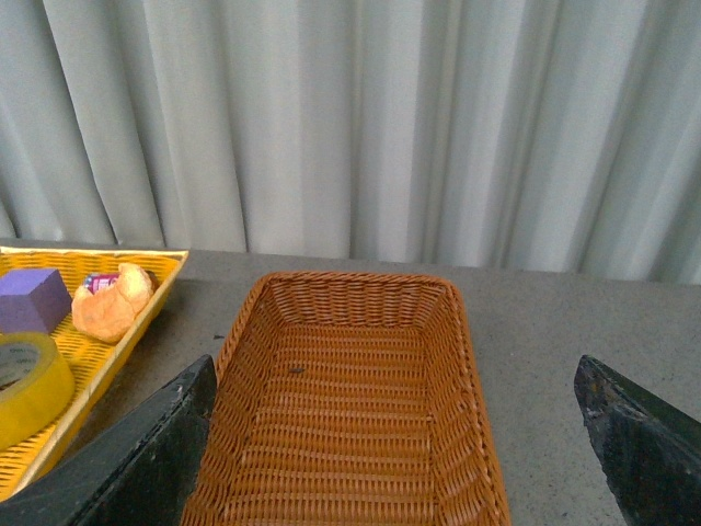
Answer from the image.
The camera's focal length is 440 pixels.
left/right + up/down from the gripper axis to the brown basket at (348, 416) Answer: left by 1.1 cm, then down by 26.2 cm
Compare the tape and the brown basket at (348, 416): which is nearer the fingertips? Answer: brown basket
